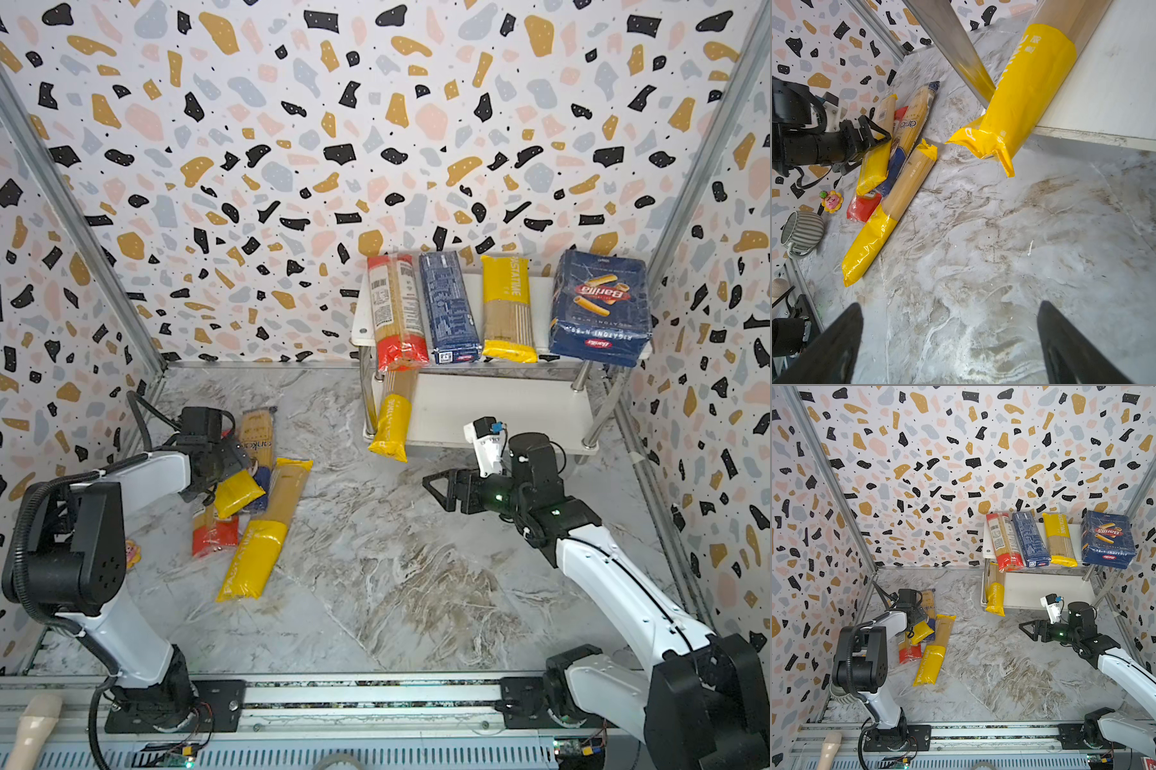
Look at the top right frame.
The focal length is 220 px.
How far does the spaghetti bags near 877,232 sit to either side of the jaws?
I'd say 0.134 m left.
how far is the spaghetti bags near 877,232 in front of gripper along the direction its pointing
0.270 m more.
